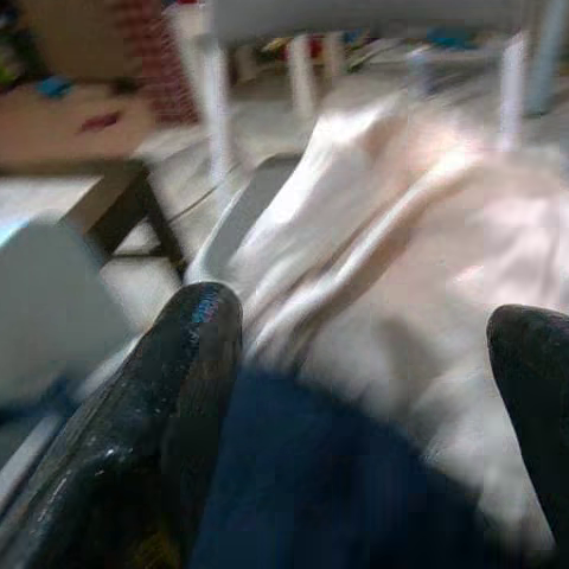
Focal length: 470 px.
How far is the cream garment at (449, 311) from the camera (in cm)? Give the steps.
Real size ≈ 12.5 cm
Edges: (382, 418), (548, 154)
Apparent size = √((548 − 382)² + (418 − 154)²) = 312 px
Distance = focal length × real size ÷ apparent size = 470 × 12.5 ÷ 312 = 18.8 cm
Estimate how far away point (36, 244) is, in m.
0.320
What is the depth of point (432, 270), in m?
0.189
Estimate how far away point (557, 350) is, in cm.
7.4
